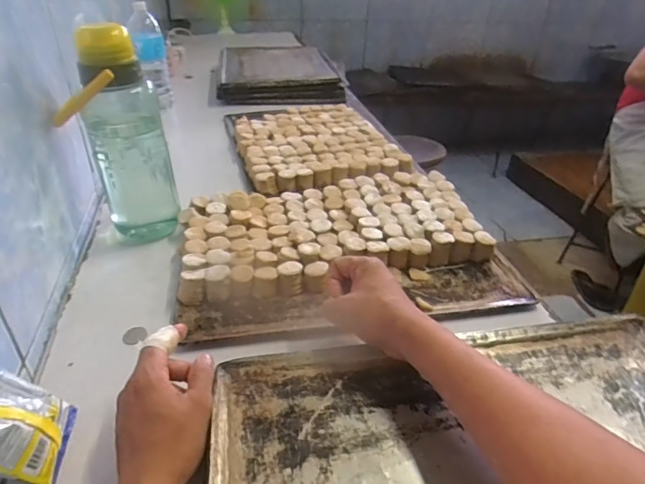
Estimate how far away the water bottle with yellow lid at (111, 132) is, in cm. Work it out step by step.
Edge pixels: (74, 30), (166, 236)
Actual size ~ 32.0 cm
Apparent size = sqrt((166 - 74)**2 + (236 - 30)**2) = 226 px
Focal length ~ 460 px
Depth = focal length * actual size / apparent size = 460 * 32.0 / 226 = 65.1 cm
